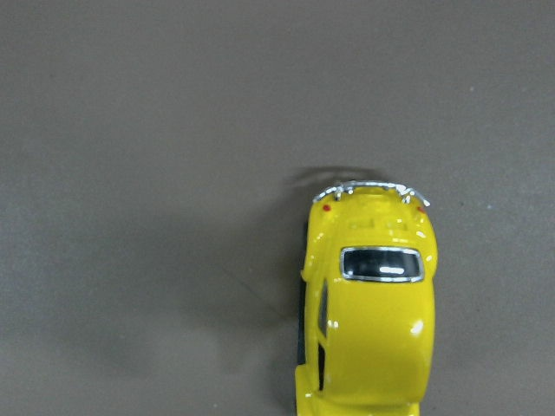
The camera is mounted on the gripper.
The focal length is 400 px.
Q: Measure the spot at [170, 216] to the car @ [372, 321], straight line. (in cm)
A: ~8.4 cm
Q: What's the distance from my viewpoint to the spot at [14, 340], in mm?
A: ~169 mm
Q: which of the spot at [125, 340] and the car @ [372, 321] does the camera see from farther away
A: The spot at [125, 340]
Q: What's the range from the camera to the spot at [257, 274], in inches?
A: ~6.3 in
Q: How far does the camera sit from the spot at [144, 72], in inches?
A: ~5.6 in
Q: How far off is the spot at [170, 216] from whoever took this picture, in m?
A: ~0.156 m
